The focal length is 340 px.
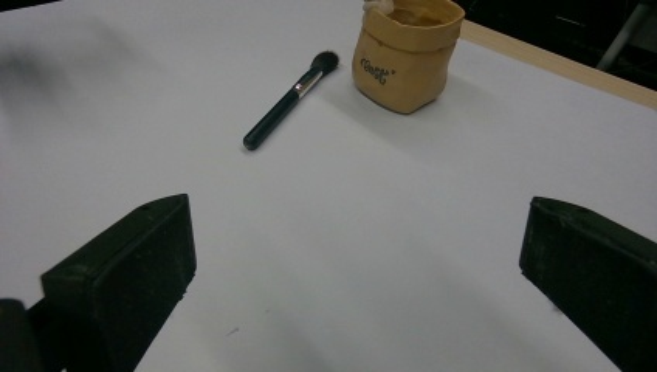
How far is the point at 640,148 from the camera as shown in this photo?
26.9cm

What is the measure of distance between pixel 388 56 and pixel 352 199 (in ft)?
0.389

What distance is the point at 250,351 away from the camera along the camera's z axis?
16.6cm

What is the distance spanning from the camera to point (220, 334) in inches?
6.75

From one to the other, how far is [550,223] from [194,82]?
32.8cm

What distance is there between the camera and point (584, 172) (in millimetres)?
250

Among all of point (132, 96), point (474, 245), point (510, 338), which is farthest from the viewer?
point (132, 96)

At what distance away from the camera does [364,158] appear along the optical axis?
0.259 m

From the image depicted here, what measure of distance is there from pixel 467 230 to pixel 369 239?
64 millimetres

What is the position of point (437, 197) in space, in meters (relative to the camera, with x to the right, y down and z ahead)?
(0.076, 0.009, 0.233)

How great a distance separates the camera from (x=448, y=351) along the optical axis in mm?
167

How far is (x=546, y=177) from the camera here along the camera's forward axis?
0.810 feet

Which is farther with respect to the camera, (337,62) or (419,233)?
(337,62)

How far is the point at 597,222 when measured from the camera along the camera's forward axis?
0.074 meters

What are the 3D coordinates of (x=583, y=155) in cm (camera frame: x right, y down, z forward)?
(20.1, -2.3, 26.3)

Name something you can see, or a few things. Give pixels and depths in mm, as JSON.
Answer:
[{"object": "pouch", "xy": [406, 51], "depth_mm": 252}, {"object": "brush", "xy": [288, 99], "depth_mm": 291}]

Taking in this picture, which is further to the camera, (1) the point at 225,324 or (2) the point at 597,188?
(2) the point at 597,188

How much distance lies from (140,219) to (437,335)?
15.4 centimetres
